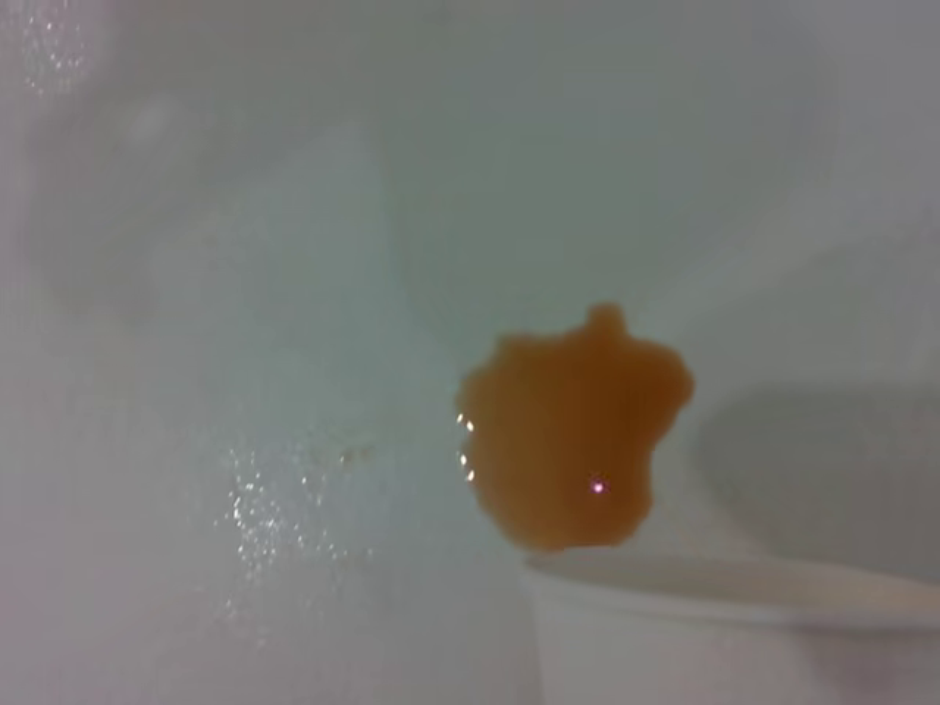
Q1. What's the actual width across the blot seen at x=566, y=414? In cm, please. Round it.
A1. 5 cm

